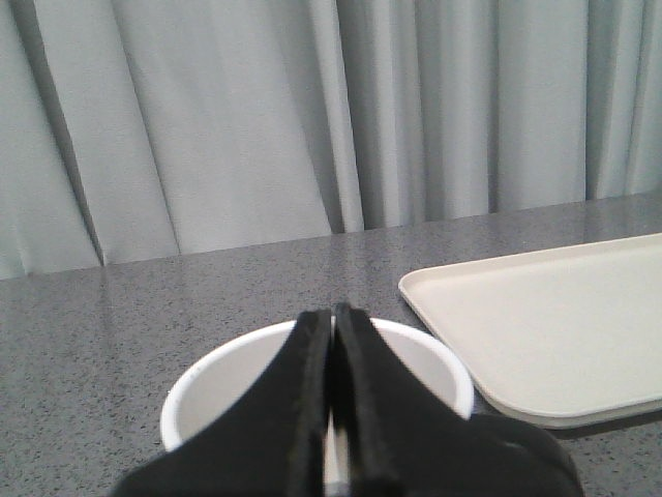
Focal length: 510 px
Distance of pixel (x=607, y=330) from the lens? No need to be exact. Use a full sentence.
From where the picture was taken, pixel (x=607, y=330) is about 0.34 m away.
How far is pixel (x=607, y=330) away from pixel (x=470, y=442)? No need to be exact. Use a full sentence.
The actual distance between pixel (x=607, y=330) and pixel (x=470, y=442) is close to 0.33 m.
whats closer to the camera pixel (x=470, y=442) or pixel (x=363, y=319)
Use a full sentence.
Looking at pixel (x=470, y=442) and pixel (x=363, y=319), the camera sits closer to pixel (x=470, y=442).
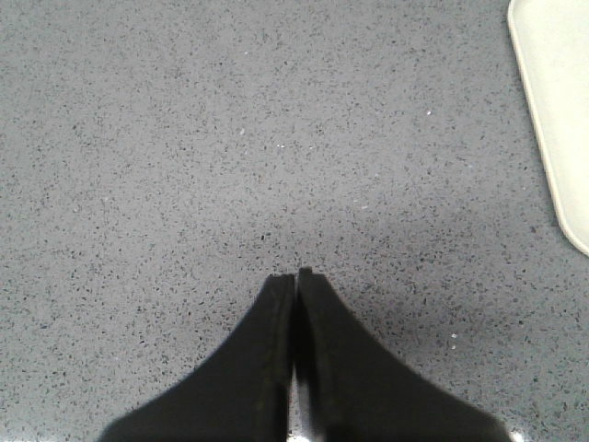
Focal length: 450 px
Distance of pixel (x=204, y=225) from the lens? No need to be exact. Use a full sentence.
From where the picture was taken, pixel (x=204, y=225) is about 0.34 m away.
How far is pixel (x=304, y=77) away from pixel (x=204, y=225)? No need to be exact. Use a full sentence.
The actual distance between pixel (x=304, y=77) and pixel (x=204, y=225) is close to 0.14 m.
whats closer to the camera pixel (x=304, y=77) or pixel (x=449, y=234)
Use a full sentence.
Looking at pixel (x=304, y=77) and pixel (x=449, y=234), the camera sits closer to pixel (x=449, y=234).
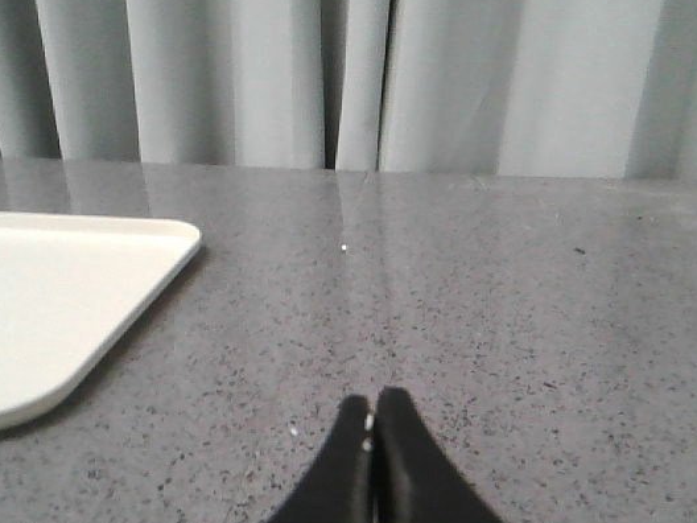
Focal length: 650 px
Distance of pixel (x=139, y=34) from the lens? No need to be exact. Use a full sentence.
From where the picture was taken, pixel (x=139, y=34) is about 0.62 m away.
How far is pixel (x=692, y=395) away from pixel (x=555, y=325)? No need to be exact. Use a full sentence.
The actual distance between pixel (x=692, y=395) and pixel (x=555, y=325) is close to 0.08 m.
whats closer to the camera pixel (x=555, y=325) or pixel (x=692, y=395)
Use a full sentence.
Looking at pixel (x=555, y=325) and pixel (x=692, y=395), the camera sits closer to pixel (x=692, y=395).
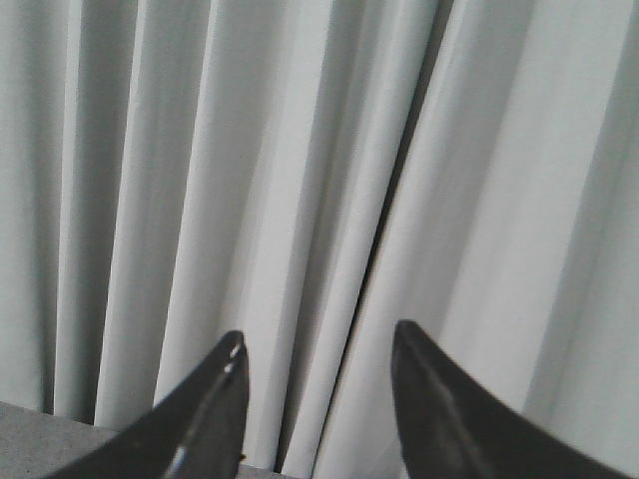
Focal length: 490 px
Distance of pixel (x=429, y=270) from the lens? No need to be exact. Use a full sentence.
From where the picture was taken, pixel (x=429, y=270) is about 0.64 m away.
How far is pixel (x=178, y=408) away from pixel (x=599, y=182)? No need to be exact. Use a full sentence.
The actual distance between pixel (x=178, y=408) and pixel (x=599, y=182) is close to 0.60 m.
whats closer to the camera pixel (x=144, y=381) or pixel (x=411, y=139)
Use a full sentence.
Looking at pixel (x=144, y=381) and pixel (x=411, y=139), the camera sits closer to pixel (x=411, y=139).
